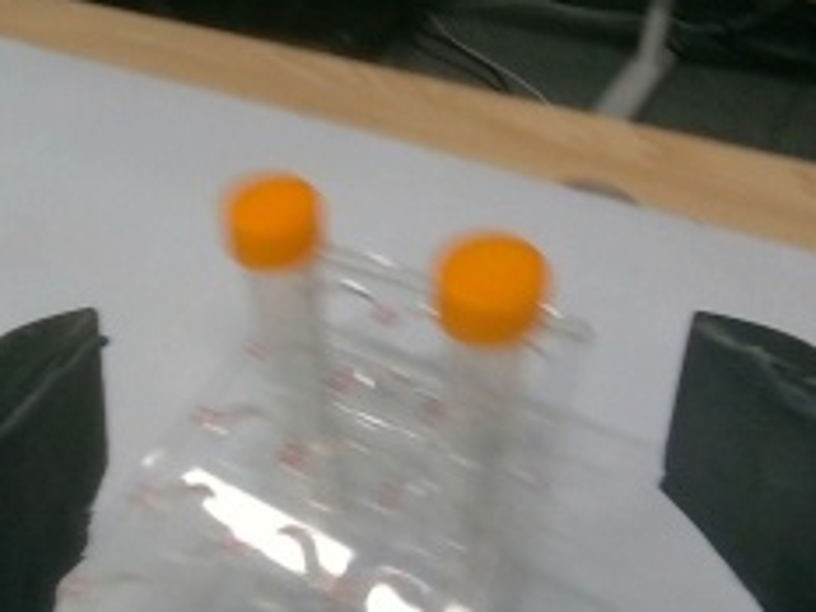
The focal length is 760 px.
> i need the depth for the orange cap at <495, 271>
Approx. 136 mm.
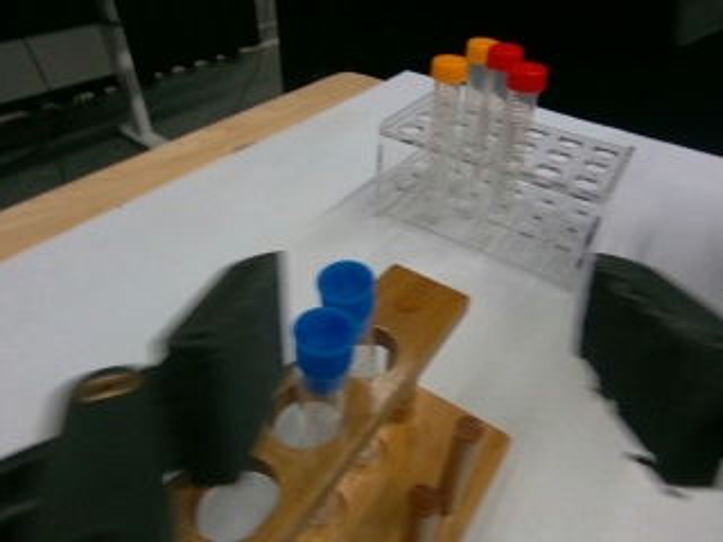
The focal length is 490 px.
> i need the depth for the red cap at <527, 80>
Approx. 270 mm.
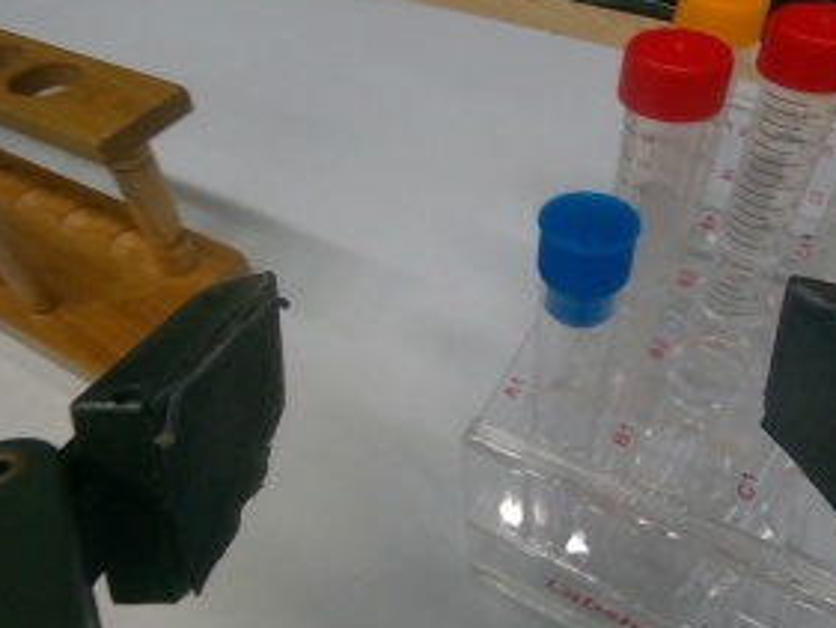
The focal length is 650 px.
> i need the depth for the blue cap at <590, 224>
Approx. 104 mm.
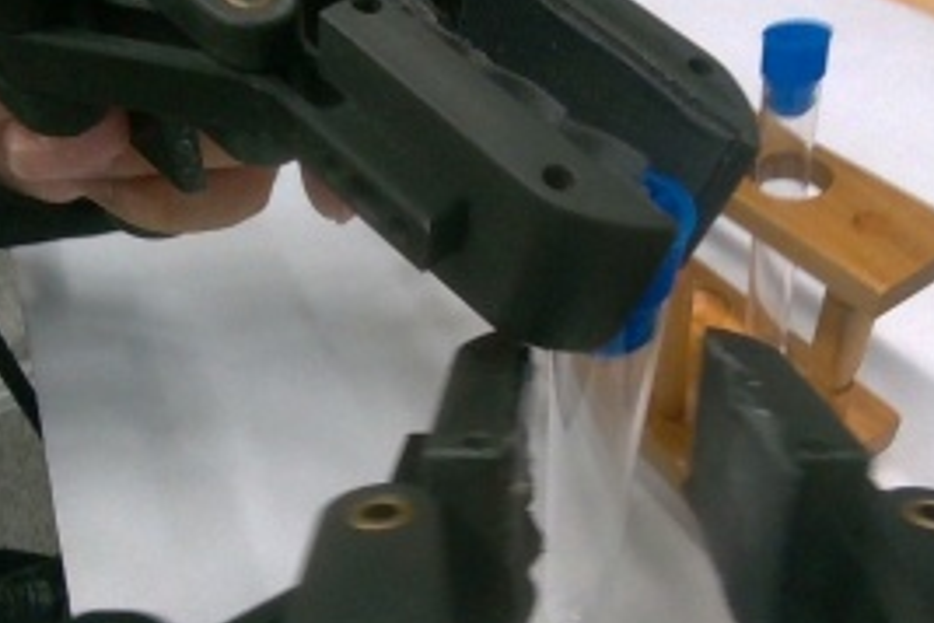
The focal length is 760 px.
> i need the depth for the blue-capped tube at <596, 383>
Approx. 103 mm.
